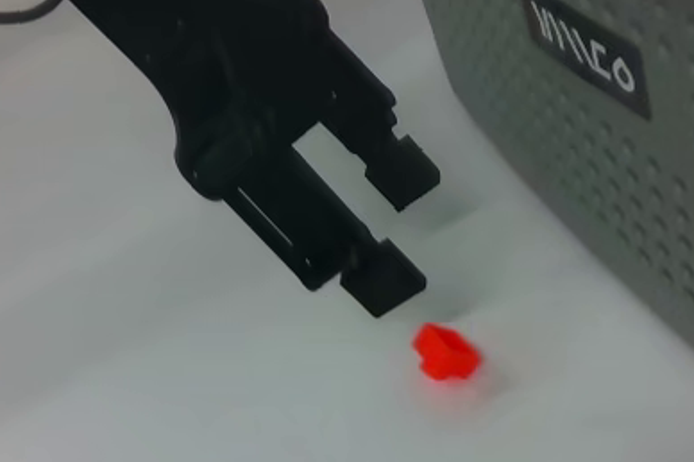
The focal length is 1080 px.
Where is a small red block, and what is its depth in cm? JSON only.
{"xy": [446, 355], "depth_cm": 34.9}
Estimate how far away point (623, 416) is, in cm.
32.7
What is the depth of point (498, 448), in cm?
33.5
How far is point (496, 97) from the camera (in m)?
0.372
